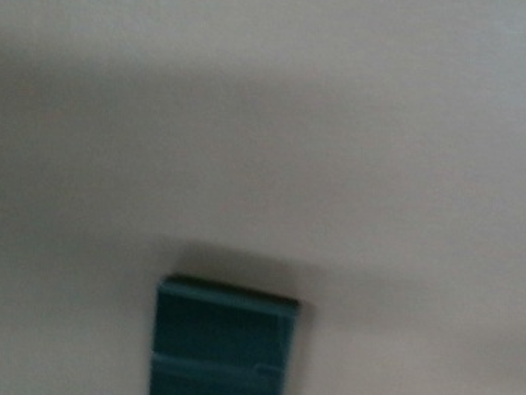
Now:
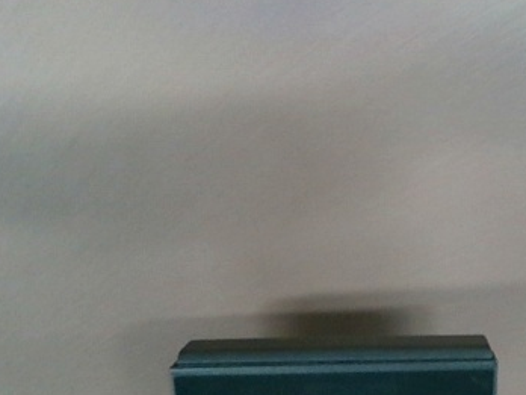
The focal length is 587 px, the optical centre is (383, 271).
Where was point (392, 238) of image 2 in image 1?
[397, 257]
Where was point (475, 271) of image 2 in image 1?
[435, 288]
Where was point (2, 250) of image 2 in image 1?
[201, 204]
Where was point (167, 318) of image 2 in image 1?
[269, 263]
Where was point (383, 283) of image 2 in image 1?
[385, 279]
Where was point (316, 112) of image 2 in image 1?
[378, 185]
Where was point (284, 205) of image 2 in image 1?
[348, 224]
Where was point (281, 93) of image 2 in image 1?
[364, 170]
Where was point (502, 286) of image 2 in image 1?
[447, 300]
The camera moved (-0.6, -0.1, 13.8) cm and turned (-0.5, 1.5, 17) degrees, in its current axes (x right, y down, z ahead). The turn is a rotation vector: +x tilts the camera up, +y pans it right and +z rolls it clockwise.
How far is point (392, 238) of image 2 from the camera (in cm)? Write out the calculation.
Same point in image 1: (397, 257)
Lens distortion: small
Corrected for the turn = (397, 257) rotated by (0.5, -1.5, -17) degrees = (376, 251)
Shift in x = 376 - 392 = -16 px
Pixels from centre = 376 - 383 = -7 px
Depth = (focal length · move right - pixels from centre · move ahead) / shift = (587 · (-0.6) - (-7) · 13.8) / (-16) = (-352.2 - (-96.6)) / (-16) = -255.6 / (-16) = 16.0 cm
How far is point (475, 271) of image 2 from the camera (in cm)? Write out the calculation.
Same point in image 1: (435, 288)
Lens distortion: small
Corrected for the turn = (435, 288) rotated by (0.5, -1.5, -17) degrees = (422, 269)
Shift in x = 422 - 475 = -53 px
Pixels from centre = 422 - 383 = 39 px
Depth = (focal length · move right - pixels from centre · move ahead) / shift = (587 · (-0.6) - 39 · 13.8) / (-53) = (-352.2 - 538.2) / (-53) = -890.4 / (-53) = 16.8 cm
